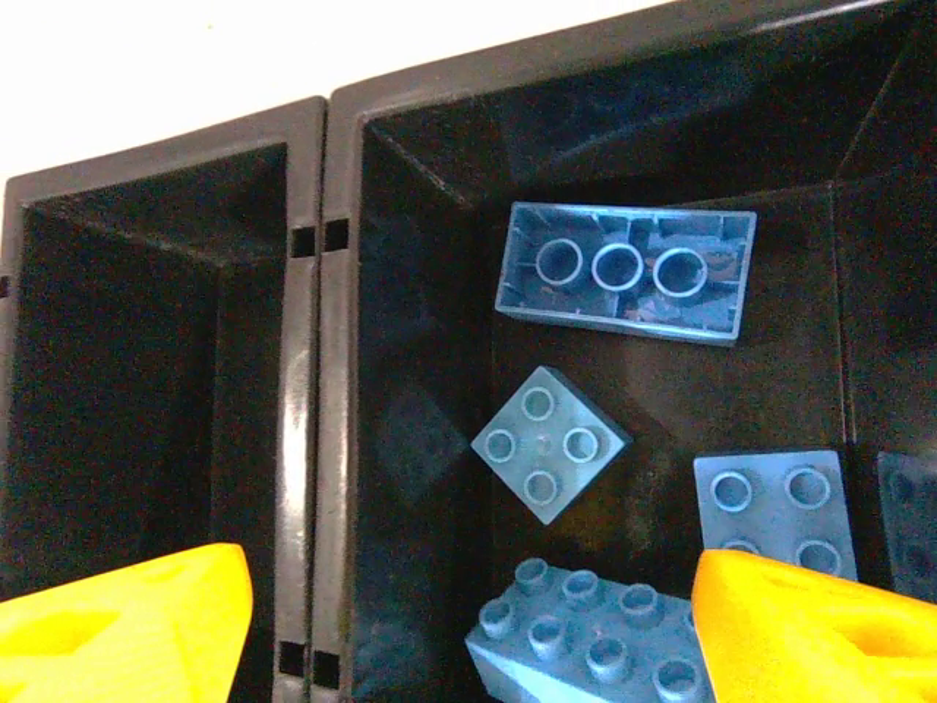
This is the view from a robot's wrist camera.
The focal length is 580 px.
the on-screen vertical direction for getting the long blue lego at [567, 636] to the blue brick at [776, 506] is up
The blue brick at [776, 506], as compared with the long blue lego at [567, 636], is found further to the right in the image.
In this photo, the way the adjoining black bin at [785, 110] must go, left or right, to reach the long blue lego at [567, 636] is left.
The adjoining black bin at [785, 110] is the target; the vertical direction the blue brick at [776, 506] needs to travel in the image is up.
